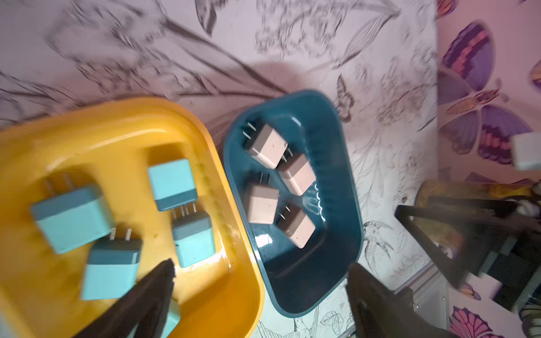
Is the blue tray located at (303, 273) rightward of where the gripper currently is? yes
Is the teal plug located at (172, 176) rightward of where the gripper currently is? no
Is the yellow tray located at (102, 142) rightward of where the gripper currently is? no
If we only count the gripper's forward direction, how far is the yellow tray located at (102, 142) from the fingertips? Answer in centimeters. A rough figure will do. around 11cm
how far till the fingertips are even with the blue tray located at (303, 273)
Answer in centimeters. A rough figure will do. around 12cm
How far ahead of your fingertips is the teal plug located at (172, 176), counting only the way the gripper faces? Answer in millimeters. around 103mm
